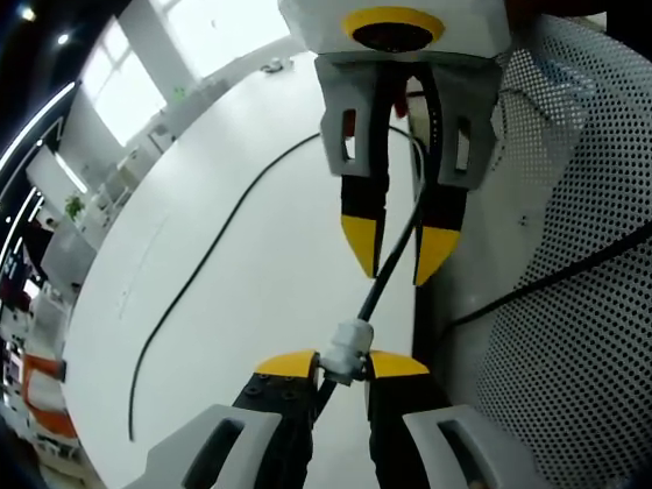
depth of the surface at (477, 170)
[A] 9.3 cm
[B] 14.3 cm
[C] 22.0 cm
[A]

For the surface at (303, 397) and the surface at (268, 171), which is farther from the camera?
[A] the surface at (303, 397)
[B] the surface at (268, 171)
[B]

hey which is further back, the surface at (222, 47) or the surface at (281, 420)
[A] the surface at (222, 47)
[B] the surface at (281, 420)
[A]

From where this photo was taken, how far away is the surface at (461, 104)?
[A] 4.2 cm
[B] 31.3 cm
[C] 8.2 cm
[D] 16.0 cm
[C]

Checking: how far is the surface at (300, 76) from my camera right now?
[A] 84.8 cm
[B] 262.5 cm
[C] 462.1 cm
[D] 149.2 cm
[A]

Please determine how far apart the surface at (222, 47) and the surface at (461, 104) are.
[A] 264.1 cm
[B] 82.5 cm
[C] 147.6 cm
[A]

